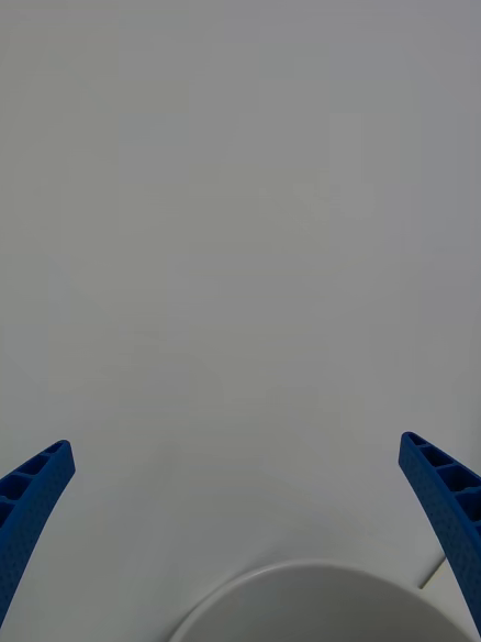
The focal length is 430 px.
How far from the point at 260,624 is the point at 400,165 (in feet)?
1.179

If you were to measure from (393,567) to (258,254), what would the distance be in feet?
1.375

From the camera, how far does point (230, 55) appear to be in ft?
0.741

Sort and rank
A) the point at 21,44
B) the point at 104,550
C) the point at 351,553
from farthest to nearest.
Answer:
the point at 351,553
the point at 104,550
the point at 21,44

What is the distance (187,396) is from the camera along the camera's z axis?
0.250 metres

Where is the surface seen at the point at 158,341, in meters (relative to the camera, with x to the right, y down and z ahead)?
(-0.044, 0.011, 0.232)

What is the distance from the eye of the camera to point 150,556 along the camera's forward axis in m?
0.251

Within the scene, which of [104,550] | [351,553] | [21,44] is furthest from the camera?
[351,553]

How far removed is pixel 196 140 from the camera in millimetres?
224

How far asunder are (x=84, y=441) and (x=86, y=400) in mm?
21

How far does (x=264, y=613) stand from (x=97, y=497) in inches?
6.91

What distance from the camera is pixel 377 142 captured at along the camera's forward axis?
0.313m

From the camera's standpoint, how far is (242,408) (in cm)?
28.1

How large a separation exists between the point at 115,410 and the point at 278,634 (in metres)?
0.227

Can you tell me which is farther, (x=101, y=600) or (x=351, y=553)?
(x=351, y=553)

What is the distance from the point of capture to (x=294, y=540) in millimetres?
346

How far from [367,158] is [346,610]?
13.00 inches

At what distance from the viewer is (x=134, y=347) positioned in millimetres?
223

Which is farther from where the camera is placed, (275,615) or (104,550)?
(275,615)

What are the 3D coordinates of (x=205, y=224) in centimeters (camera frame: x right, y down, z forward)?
(-1.9, -5.3, 23.8)

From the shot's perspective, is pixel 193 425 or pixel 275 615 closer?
pixel 193 425

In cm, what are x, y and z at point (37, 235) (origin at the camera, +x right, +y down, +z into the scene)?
(-8.6, -3.6, 18.3)

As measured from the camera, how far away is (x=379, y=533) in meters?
0.443
